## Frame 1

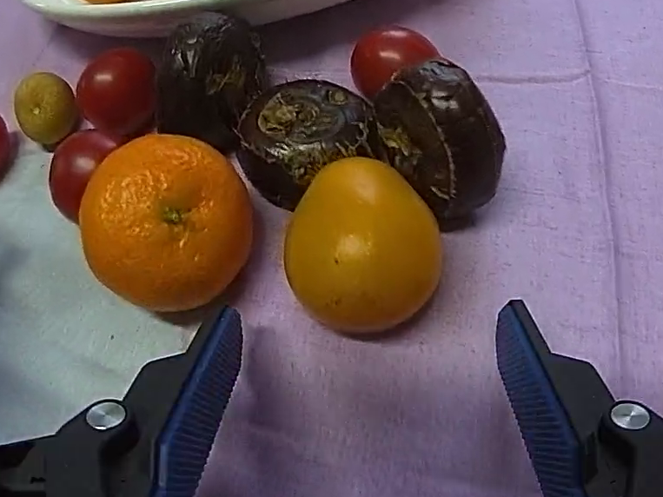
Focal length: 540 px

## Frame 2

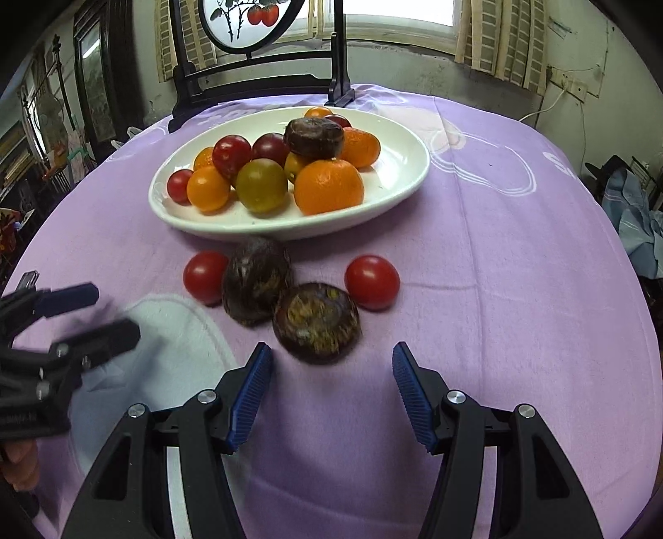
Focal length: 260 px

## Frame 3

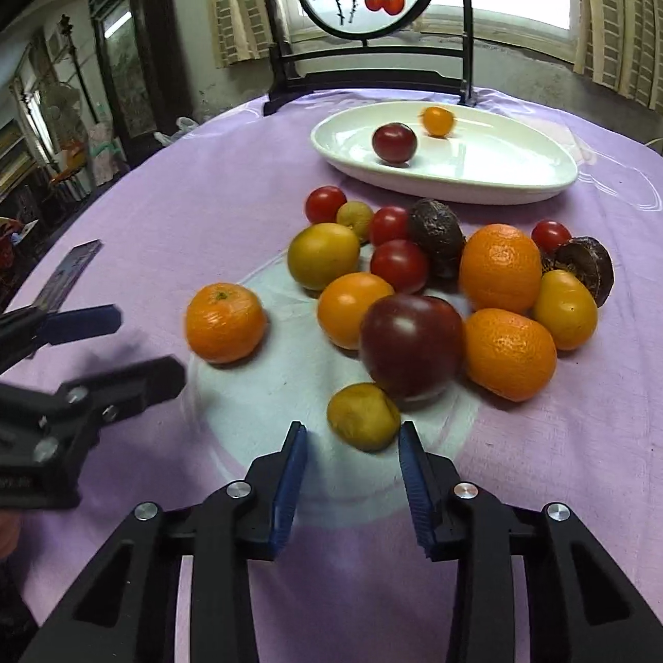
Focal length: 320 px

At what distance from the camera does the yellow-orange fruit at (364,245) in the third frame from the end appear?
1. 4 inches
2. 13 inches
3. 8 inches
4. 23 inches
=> 1
